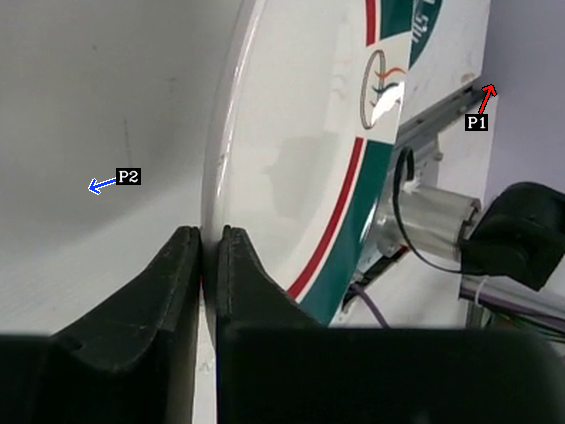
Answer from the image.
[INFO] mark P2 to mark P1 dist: 657 mm.
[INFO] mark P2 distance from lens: 273 mm.
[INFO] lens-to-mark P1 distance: 781 mm.
